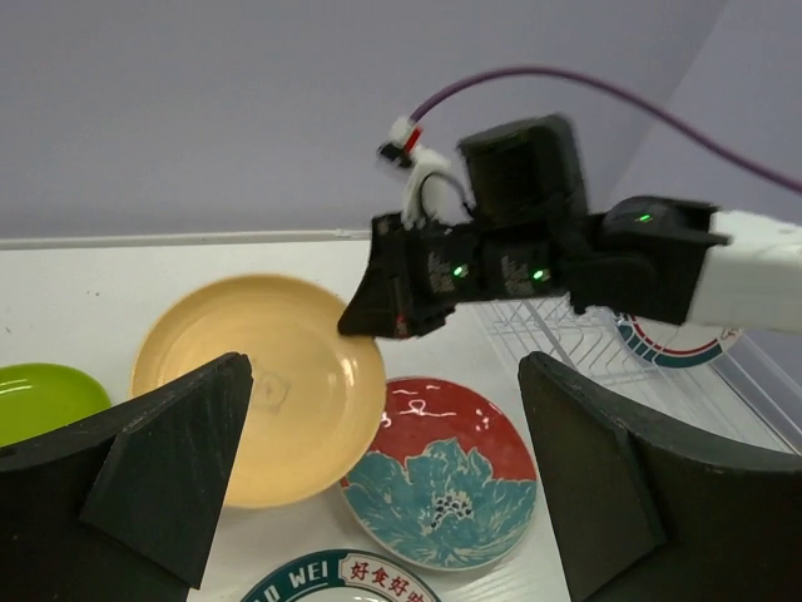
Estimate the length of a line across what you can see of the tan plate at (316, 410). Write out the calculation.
Physical size ≈ 19.4 cm
Edges: (192, 294), (343, 474)
Size in pixels = sqrt((343 - 192)^2 + (474 - 294)^2) = 235 px
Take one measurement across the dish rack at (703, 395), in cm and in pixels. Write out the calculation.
Physical size ≈ 45.2 cm
Edges: (478, 319), (767, 394)
Size in pixels = sqrt((767 - 478)^2 + (394 - 319)^2) = 299 px
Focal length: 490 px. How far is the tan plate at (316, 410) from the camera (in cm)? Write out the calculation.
Depth = focal length * physical size / size in pixels = 490 * 19.4 / 235 = 40.5 cm
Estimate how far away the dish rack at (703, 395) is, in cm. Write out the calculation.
Depth = focal length * physical size / size in pixels = 490 * 45.2 / 299 = 74.1 cm
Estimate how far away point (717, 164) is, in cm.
79.1
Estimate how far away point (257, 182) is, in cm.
69.7
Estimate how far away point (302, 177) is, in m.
0.717
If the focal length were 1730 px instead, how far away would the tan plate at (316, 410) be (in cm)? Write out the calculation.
Depth = focal length * physical size / size in pixels = 1730 * 19.4 / 235 = 142.8 cm
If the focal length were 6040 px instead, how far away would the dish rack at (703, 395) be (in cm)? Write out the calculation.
Depth = focal length * physical size / size in pixels = 6040 * 45.2 / 299 = 913.1 cm
